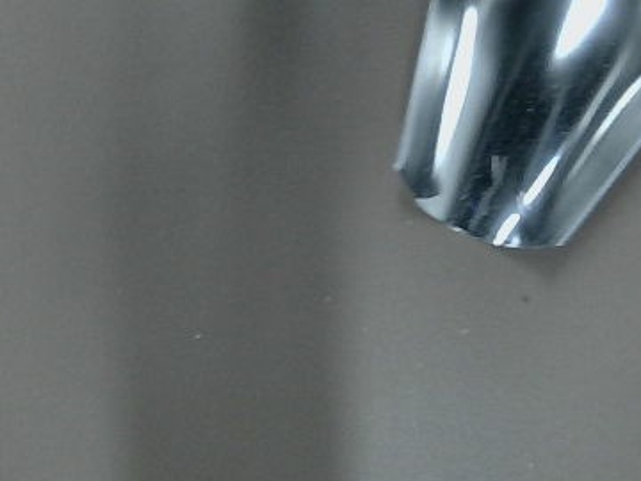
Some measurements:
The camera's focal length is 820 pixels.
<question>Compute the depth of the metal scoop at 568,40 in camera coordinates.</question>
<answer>27.7 centimetres</answer>
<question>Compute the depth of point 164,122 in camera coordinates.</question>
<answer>33.1 centimetres</answer>
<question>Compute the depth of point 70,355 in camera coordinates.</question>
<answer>34.3 centimetres</answer>
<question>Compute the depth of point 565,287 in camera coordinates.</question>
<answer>31.5 centimetres</answer>
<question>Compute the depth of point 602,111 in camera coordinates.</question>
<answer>28.2 centimetres</answer>
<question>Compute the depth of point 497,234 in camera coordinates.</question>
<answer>30.1 centimetres</answer>
